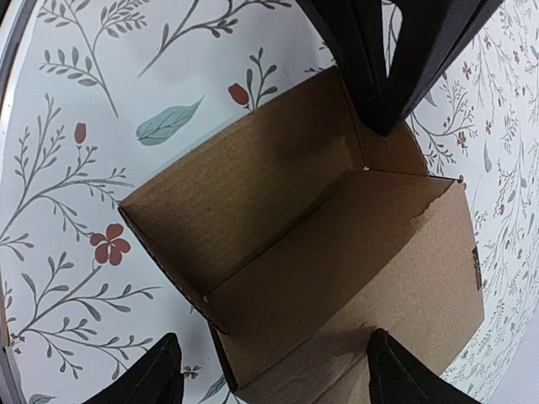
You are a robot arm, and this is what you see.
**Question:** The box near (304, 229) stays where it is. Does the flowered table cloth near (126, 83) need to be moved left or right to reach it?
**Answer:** right

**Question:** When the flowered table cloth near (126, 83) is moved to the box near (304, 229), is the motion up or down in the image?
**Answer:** down

